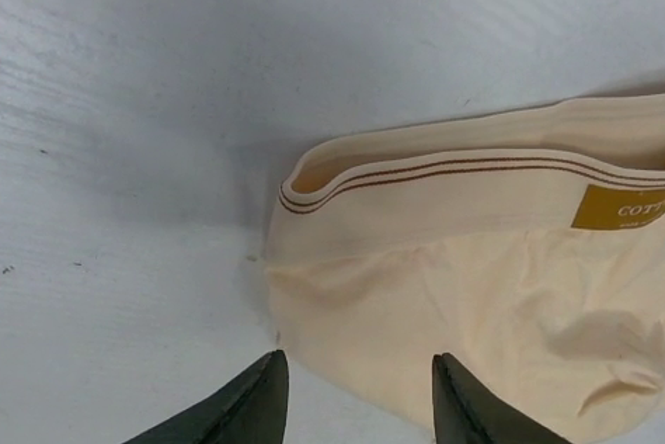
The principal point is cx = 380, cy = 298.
Give the vector from the gripper fingertips to the yellow label in cm, in the camera frame with x right, y down, z forward.

(9.1, -5.1, 5.9)

